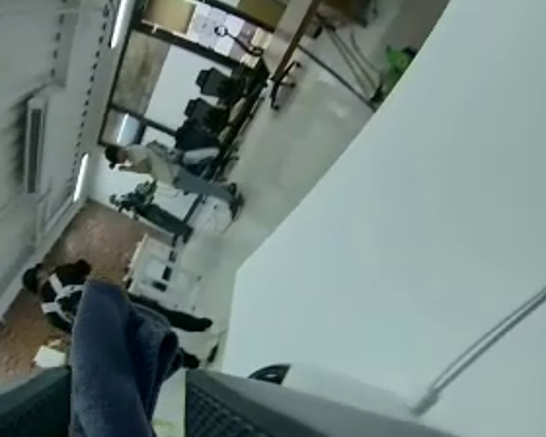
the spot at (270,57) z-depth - 4.8 ft
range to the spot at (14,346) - 10.0 ft
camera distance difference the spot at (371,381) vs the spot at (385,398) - 0.2 ft
